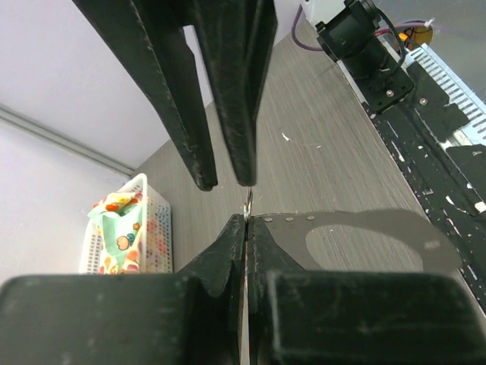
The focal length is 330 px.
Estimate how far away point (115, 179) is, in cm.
105.2
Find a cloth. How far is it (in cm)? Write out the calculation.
Pixel: (119, 231)
Edge pixels: (98, 233), (145, 232)
Apparent size = √((145 - 98)² + (233 - 232)²) = 47 px
True size ≈ 9.5 cm
Distance = focal length · true size / apparent size = 330 · 9.5 / 47 = 66.7 cm
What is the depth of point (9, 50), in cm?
74.8
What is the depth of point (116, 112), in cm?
92.0
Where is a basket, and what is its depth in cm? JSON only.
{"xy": [157, 216], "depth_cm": 74.6}
